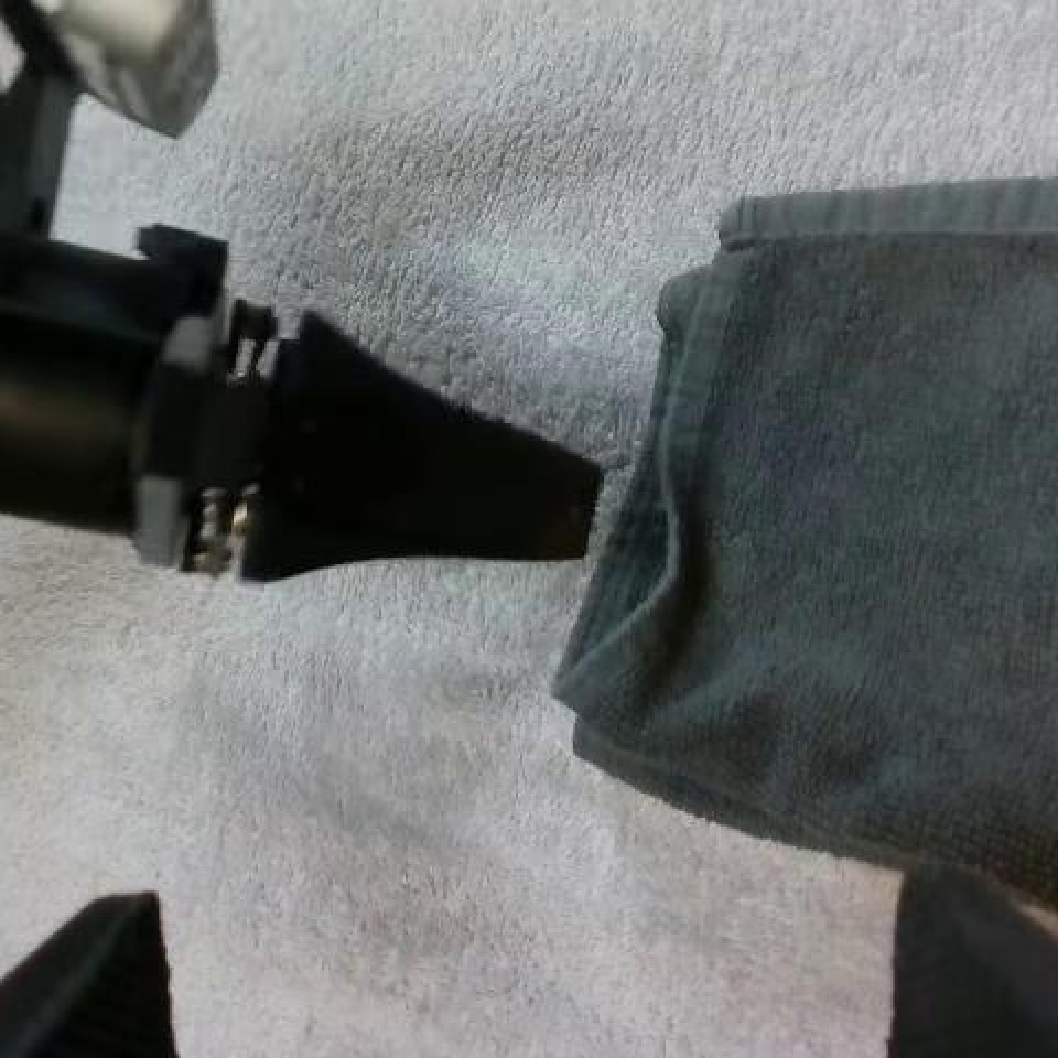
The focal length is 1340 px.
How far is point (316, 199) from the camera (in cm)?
44.7
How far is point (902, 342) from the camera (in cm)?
32.6
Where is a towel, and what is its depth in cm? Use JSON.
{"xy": [860, 638], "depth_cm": 32.1}
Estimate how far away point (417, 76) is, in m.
0.43
